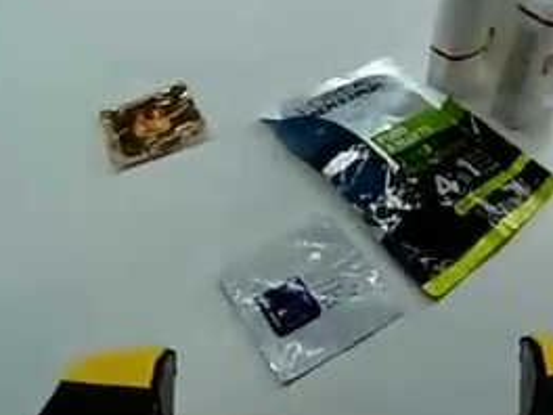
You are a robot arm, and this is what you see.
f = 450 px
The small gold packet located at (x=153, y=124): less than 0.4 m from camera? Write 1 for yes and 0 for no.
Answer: 1
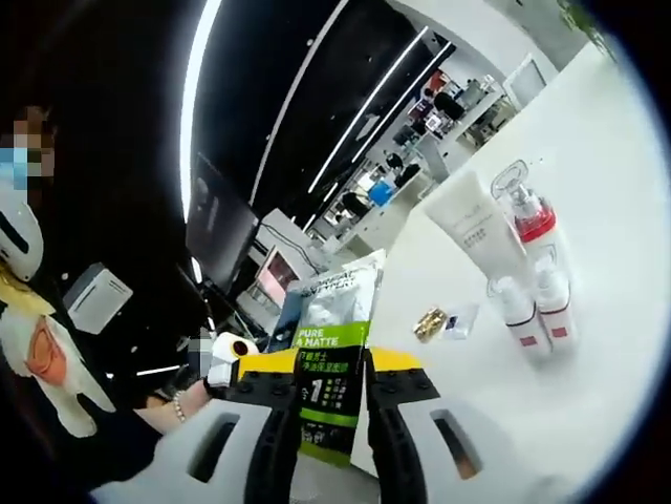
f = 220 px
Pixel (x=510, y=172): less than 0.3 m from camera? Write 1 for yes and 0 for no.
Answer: 1
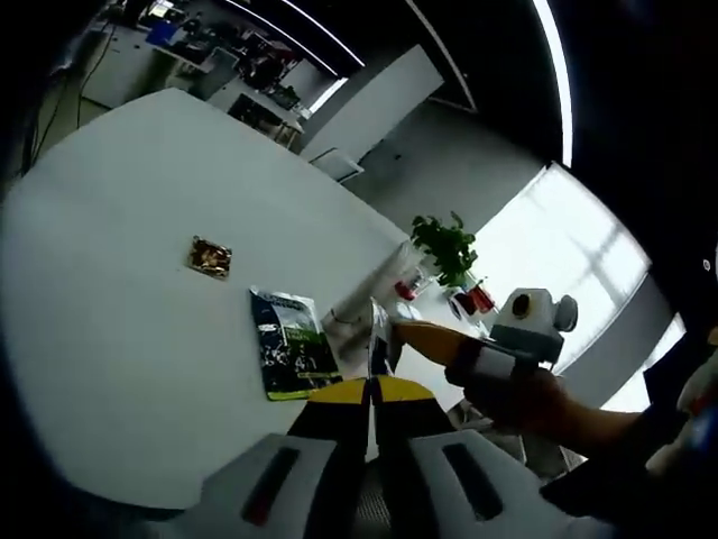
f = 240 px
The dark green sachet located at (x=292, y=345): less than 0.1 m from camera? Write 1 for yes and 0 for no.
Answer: 0
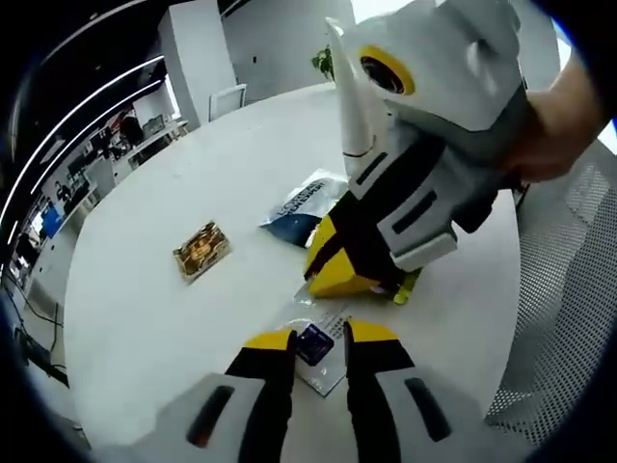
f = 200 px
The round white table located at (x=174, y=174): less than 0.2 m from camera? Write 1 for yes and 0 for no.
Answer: 0
